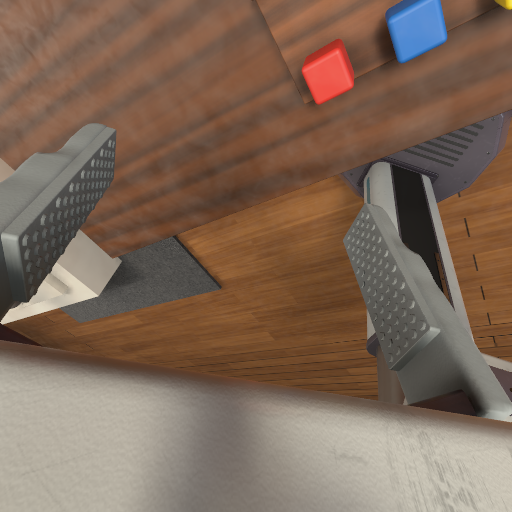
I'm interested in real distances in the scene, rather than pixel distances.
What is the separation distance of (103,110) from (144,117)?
72 millimetres

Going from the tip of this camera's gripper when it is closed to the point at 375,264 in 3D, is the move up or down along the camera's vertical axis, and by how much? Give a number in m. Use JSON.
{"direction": "down", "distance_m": 0.031}

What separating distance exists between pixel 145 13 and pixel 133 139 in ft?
0.644

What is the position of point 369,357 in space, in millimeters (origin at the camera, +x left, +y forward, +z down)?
(-827, 2448, 739)

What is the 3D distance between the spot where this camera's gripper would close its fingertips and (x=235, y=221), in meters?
1.647

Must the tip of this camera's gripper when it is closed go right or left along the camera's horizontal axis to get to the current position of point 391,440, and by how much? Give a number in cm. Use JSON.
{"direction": "right", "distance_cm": 2.5}

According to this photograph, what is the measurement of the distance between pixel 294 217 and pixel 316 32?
1.277 metres

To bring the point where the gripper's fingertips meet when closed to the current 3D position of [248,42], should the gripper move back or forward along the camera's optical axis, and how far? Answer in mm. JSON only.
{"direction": "forward", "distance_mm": 301}

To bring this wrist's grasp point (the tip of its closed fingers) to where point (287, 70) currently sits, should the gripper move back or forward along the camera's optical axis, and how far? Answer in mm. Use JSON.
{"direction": "forward", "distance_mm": 315}

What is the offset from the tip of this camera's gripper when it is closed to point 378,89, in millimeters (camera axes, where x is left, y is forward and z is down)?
(-170, 308, -196)

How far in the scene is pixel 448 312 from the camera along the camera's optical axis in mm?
101

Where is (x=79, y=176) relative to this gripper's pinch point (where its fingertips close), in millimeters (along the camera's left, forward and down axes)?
(47, -44, 4)

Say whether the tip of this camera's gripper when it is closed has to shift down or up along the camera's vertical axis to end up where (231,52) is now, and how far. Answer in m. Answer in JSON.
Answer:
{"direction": "up", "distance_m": 0.249}

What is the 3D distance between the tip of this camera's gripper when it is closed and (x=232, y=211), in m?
0.518

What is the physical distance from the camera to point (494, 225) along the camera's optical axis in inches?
58.25

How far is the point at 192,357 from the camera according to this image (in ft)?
10.057

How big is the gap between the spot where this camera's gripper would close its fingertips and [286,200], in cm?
150.0

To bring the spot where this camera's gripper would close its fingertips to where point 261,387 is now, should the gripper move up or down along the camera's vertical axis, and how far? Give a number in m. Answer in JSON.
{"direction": "down", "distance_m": 0.047}

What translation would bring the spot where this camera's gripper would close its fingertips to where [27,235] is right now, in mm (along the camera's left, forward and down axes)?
(46, -68, 23)

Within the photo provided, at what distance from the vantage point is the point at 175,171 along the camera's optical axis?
0.617 meters
